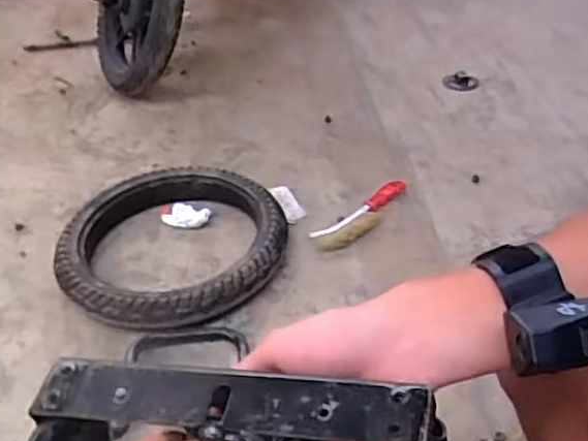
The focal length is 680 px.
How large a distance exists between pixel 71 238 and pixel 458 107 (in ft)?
2.820

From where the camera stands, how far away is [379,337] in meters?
0.361

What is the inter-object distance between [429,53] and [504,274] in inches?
56.89

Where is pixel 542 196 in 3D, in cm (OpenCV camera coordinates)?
(46.9, -4.5, 125.9)

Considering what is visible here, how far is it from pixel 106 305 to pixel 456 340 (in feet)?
2.426

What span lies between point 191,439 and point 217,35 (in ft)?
5.047

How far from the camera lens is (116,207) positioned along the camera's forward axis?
1.193 m

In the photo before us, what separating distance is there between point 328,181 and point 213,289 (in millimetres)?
380

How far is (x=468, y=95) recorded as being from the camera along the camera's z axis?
1537 mm

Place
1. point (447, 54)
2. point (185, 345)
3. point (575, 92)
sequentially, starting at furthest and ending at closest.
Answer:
1. point (447, 54)
2. point (575, 92)
3. point (185, 345)

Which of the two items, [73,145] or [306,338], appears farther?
[73,145]

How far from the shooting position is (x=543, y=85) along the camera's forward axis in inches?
61.98

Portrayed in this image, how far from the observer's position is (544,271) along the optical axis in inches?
14.23

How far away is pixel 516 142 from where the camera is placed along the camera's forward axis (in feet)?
4.587

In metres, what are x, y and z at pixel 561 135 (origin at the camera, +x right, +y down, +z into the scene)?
(0.570, -0.181, 1.413)

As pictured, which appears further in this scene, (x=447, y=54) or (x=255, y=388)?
(x=447, y=54)

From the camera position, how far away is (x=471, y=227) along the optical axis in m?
1.169

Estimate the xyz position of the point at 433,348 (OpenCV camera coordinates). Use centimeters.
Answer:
(7.4, 6.8, 35.8)

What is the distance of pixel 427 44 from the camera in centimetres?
176.6

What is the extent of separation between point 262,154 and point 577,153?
645 millimetres

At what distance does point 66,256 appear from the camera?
109.0 cm

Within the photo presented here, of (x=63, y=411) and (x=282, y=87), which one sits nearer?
(x=63, y=411)

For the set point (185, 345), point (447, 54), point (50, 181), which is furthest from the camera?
point (447, 54)
